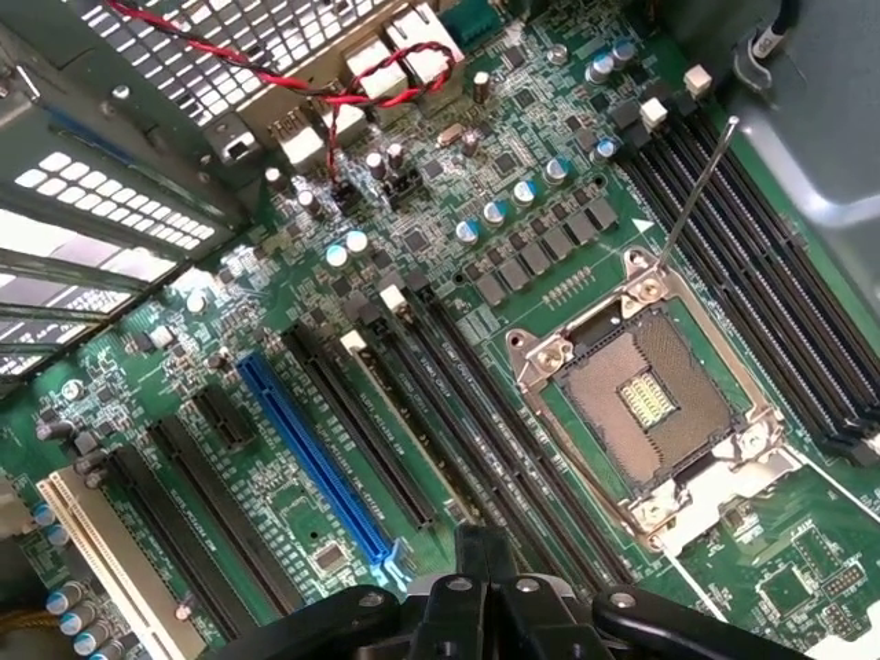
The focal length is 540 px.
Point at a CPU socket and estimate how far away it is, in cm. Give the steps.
Position in the image: (655, 400)
Opposite edges: (567, 460), (730, 345)
Span in pixels = sqrt((730 - 567)^2 + (460 - 345)^2) = 199 px
Actual span: about 7.7 cm
Distance = focal length * actual span / span in pixels = 540 * 7.7 / 199 = 20.9 cm
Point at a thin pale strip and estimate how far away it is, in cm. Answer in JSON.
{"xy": [413, 433], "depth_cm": 20.4}
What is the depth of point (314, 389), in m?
0.210
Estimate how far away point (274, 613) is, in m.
0.205
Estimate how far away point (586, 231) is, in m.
0.203
